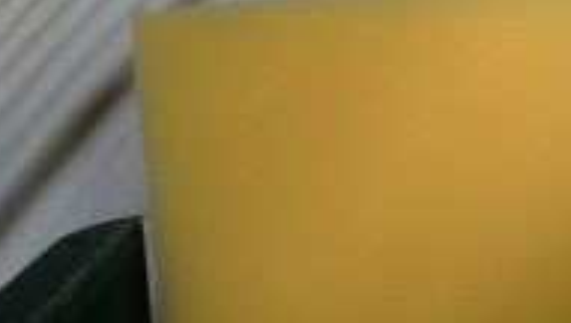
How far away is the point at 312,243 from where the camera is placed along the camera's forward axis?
0.081 m

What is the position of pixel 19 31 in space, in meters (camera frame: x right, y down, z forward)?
(-0.048, -0.023, 0.124)

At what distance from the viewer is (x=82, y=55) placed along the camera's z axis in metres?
0.123

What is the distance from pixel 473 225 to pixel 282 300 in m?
0.026

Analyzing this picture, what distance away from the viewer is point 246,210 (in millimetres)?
82

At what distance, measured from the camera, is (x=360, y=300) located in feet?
0.260

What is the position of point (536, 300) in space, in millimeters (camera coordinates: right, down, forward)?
(32, 17, 78)

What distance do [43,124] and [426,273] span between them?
7.6cm

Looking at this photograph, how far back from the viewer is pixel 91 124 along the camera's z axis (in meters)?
0.121

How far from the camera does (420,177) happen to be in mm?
81

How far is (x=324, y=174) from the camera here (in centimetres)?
8.2

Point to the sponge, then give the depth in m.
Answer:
[402, 255], 0.080 m

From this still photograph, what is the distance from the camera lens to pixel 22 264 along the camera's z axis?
116 mm

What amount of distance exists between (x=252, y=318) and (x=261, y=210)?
0.013m
